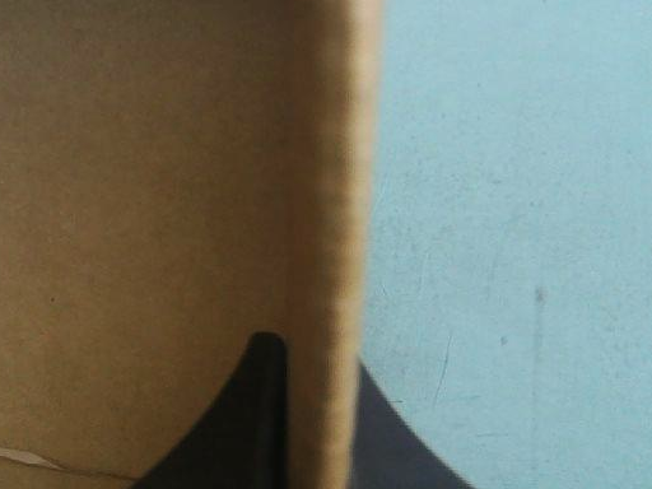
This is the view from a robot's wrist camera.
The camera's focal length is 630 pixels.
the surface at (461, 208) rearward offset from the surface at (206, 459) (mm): 326
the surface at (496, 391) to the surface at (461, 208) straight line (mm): 112
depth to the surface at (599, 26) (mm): 448
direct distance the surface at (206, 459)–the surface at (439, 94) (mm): 376
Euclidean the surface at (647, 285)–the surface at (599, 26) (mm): 183
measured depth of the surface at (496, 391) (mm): 380
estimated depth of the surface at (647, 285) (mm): 407
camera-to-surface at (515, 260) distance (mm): 400
